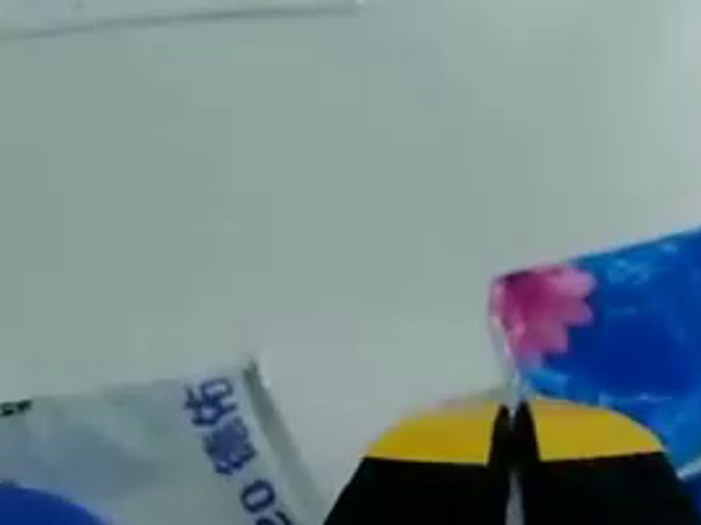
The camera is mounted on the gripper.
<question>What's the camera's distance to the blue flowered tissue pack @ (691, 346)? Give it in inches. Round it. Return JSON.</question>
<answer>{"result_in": 5}</answer>
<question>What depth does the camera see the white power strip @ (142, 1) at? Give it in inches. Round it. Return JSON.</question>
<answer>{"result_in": 11}</answer>
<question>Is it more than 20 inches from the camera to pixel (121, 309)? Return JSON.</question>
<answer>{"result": false}</answer>
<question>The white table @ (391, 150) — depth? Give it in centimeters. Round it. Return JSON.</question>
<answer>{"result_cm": 24}</answer>
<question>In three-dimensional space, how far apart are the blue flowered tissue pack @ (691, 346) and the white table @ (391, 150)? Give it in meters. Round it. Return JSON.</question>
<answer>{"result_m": 0.15}</answer>
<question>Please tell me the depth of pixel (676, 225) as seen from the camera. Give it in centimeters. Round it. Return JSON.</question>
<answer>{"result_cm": 24}</answer>
